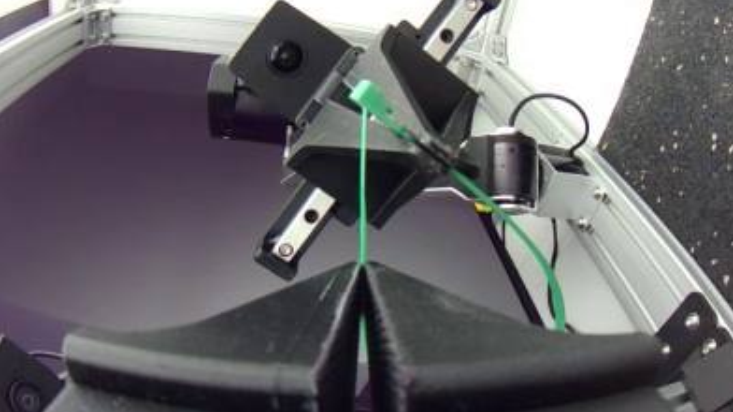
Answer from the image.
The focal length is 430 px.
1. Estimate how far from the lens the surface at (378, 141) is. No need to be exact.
Roughly 0.11 m.
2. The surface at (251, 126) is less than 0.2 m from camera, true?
No.
